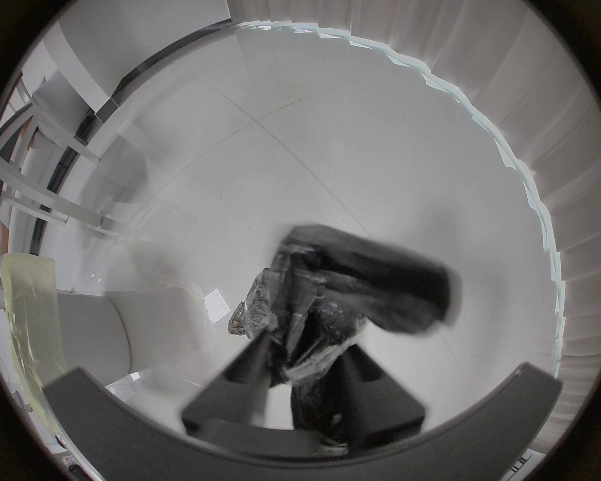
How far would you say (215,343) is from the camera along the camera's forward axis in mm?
187

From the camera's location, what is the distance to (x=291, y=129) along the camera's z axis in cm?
25.9

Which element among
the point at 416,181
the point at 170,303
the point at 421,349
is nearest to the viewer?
the point at 421,349

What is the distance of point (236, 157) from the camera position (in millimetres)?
249

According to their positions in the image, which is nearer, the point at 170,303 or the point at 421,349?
the point at 421,349

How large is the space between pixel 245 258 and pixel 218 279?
4.9 centimetres

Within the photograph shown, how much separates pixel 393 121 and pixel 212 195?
1.245 feet

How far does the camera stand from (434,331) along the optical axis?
0.581 ft

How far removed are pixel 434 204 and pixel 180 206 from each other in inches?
16.77

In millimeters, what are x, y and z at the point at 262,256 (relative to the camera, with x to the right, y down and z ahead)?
(-50, 20, 211)

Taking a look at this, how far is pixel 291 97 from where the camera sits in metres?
0.285

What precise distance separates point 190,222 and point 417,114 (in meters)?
0.535

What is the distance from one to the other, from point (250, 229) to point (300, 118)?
23.4 cm

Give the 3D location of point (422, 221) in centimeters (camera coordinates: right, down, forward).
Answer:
(18.9, -3.0, 21.4)

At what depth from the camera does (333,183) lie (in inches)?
9.10

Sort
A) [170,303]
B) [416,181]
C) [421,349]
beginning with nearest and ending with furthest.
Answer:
[421,349] → [170,303] → [416,181]

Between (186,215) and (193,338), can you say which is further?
(186,215)

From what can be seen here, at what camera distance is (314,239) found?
0.212 m

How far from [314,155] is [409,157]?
0.177 m

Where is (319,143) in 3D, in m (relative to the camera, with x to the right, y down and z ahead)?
(0.033, -0.164, 0.249)

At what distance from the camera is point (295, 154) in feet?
0.804

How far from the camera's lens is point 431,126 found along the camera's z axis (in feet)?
0.864
